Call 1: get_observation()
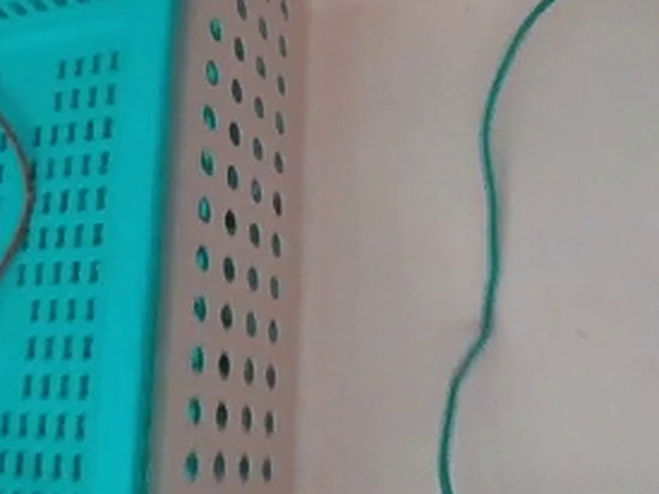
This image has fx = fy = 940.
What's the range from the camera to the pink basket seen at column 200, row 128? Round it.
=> about 28 cm
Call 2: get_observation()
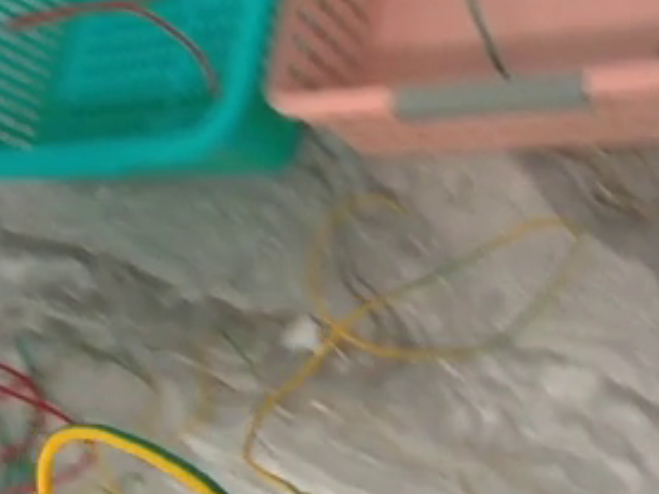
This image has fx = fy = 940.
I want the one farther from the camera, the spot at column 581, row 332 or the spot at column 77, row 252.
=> the spot at column 77, row 252
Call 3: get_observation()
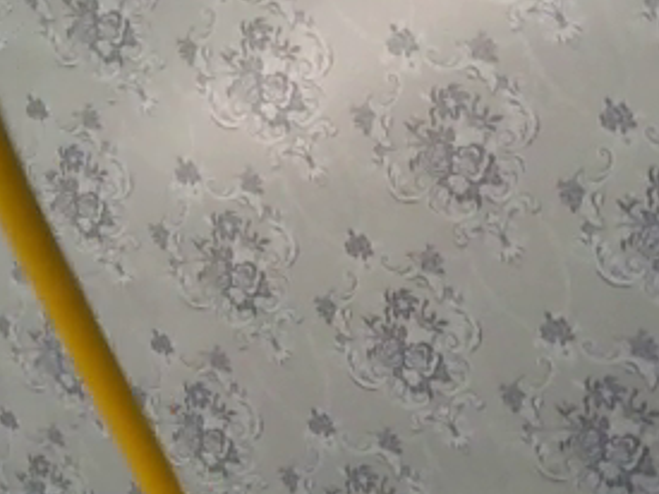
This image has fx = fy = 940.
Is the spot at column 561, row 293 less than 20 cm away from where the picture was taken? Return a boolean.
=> false
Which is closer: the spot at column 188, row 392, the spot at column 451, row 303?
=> the spot at column 451, row 303
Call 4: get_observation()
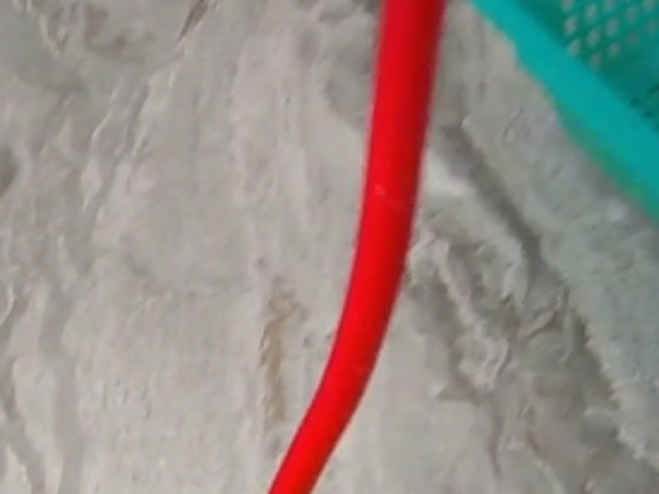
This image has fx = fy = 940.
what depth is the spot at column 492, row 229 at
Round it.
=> about 43 cm
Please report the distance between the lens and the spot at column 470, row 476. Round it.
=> about 38 cm
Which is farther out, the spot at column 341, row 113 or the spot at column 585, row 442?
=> the spot at column 341, row 113
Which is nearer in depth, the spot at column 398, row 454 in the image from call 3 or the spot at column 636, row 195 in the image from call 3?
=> the spot at column 636, row 195 in the image from call 3
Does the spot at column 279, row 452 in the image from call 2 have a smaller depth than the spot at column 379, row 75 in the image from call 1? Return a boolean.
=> false
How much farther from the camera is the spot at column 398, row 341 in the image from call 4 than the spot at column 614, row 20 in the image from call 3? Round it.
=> 7 cm
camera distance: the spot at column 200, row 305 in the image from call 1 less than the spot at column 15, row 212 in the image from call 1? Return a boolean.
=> true
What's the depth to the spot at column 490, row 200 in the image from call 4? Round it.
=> about 44 cm
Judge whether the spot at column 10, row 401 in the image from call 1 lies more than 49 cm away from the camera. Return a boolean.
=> false
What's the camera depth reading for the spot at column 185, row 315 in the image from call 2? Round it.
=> about 51 cm
